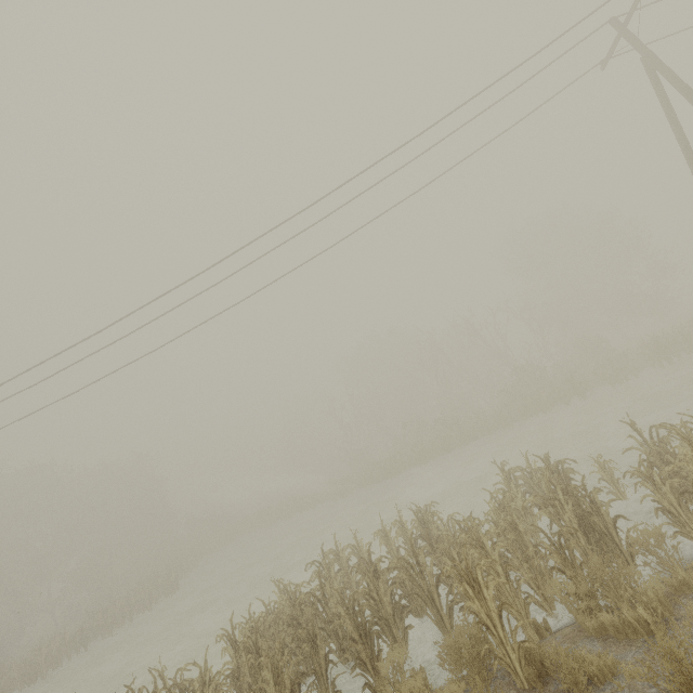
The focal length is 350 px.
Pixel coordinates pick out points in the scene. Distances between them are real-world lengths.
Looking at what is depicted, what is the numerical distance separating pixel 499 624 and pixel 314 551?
16.7 meters

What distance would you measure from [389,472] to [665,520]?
23531 mm

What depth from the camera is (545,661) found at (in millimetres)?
4555

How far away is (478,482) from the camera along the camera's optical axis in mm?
16859

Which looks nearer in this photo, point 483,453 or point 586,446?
point 586,446

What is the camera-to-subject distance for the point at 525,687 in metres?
4.52

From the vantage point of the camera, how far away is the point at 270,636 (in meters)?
8.20

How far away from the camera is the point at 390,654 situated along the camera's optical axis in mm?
5949

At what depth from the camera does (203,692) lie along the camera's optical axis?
6438mm

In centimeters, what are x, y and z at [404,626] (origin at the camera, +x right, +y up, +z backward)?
(126, -608, -752)

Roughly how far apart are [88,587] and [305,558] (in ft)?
104

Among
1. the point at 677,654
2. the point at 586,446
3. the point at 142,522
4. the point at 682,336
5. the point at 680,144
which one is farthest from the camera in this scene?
the point at 142,522

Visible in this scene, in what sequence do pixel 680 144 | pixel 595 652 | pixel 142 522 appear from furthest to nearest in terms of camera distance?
1. pixel 142 522
2. pixel 680 144
3. pixel 595 652

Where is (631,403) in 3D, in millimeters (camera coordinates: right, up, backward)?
(14114, -2812, -17141)

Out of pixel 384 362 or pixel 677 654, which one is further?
pixel 384 362

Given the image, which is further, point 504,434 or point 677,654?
point 504,434

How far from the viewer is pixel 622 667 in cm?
418

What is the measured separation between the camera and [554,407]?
82.6 ft
